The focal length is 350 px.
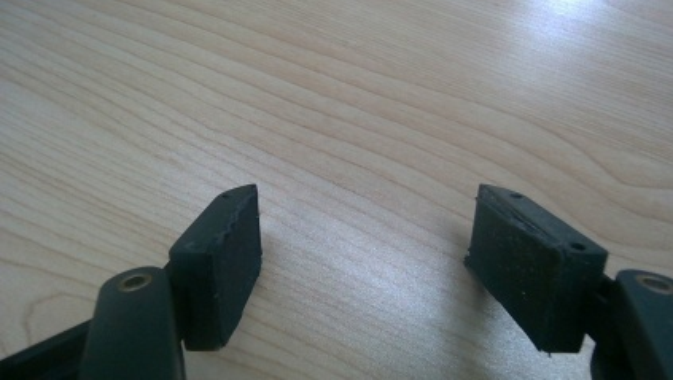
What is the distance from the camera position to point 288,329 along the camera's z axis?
0.095 metres

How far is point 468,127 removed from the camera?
0.130 metres

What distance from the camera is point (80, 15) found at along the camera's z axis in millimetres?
167

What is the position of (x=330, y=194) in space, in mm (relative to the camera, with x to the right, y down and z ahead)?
(-2, 2, 116)

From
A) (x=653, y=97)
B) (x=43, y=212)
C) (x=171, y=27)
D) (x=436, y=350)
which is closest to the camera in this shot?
(x=436, y=350)

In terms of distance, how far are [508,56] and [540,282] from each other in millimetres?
119

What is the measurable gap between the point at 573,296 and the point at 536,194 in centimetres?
6.2

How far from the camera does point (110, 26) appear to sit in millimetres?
162

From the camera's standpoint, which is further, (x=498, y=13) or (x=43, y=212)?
(x=498, y=13)

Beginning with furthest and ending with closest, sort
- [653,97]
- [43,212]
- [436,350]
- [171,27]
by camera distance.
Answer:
[171,27] → [653,97] → [43,212] → [436,350]

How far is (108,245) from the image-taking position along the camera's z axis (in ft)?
0.354

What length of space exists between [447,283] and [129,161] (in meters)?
0.116

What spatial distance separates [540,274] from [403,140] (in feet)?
0.236

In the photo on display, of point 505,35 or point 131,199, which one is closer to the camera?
point 131,199

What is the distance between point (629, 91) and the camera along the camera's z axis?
140 millimetres

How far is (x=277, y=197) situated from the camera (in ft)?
0.380

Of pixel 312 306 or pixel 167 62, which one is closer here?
pixel 312 306

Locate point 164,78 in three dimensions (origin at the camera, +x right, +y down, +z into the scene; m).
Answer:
(-0.072, -0.047, 0.144)

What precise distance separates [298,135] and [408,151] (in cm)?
4.1

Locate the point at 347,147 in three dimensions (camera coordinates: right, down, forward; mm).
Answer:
(4, -16, 126)

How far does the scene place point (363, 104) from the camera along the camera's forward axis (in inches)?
5.36

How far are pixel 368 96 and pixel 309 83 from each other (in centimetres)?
2.5

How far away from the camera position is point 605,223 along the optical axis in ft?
0.362
